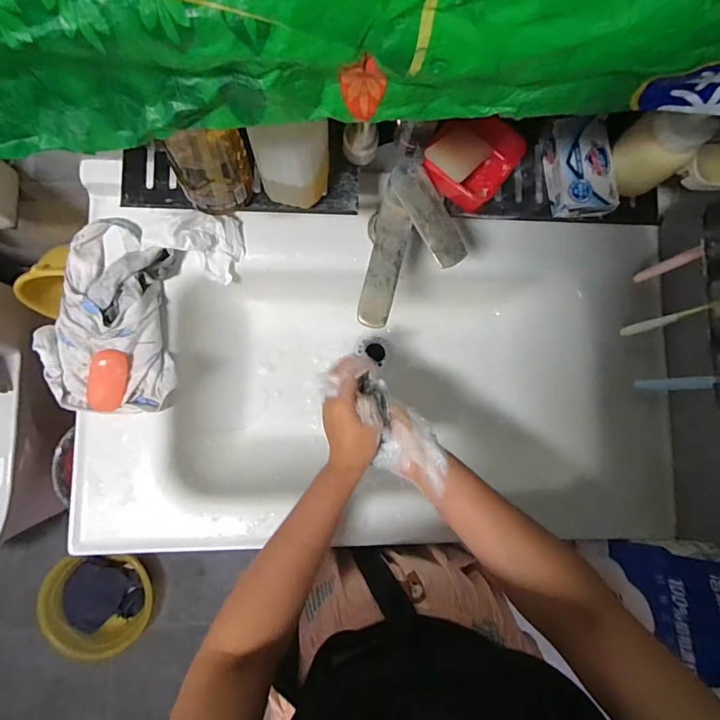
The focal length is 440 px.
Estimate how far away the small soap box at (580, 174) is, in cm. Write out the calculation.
Endpoints: (568, 117), (584, 218)
True span ≈ 11.0 cm
Span in pixels = √((584 − 568)² + (218 − 117)²) = 102 px
Distance from the camera = focal length × true span / span in pixels = 440 × 11.0 / 102 = 47.5 cm
